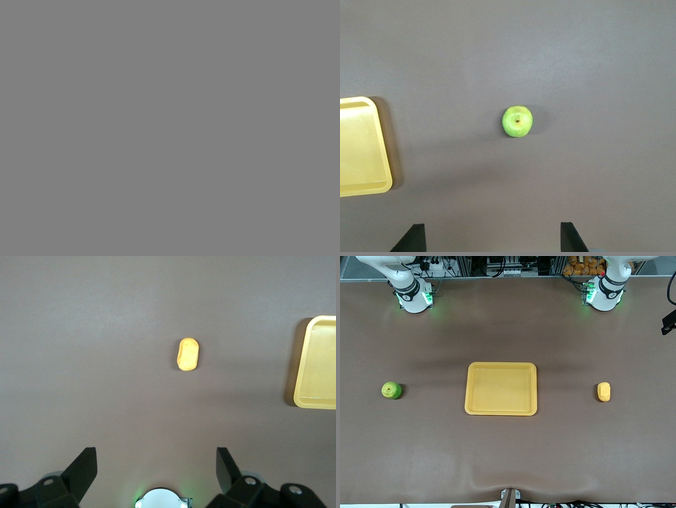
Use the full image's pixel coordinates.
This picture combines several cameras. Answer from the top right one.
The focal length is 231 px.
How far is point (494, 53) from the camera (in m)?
0.579
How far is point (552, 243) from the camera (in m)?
0.682
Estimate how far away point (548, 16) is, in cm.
55.7
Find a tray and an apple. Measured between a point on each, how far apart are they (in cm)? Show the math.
Tray: pixel (350, 145), depth ≈ 63.2 cm
Apple: pixel (517, 121), depth ≈ 54.8 cm
Gap across the image ≈ 46.3 cm
Depth gap = 63.2 - 54.8 = 8.4 cm
Distance = sqrt(gap across the image^2 + depth gap^2) = sqrt(46.3^2 + 8.4^2) = 47.1 cm
